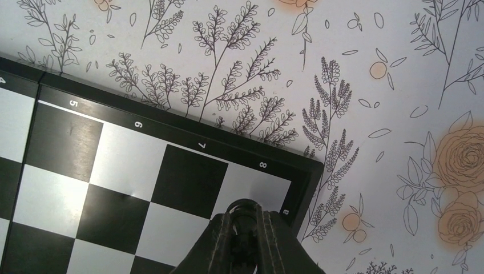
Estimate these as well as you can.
[request] How far is the chequered board @ [123, 193] from the end of the gripper fingers in cm? Round it.
[reply] 7 cm
